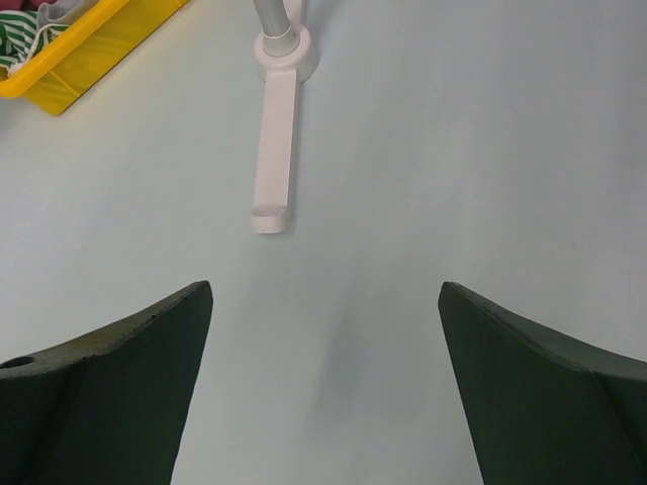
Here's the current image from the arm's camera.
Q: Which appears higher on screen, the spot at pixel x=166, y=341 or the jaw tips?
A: The jaw tips
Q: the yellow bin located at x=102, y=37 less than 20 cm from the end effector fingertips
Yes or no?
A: No
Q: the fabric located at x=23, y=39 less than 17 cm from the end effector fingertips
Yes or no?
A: No
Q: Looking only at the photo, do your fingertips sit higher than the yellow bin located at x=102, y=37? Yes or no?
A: No
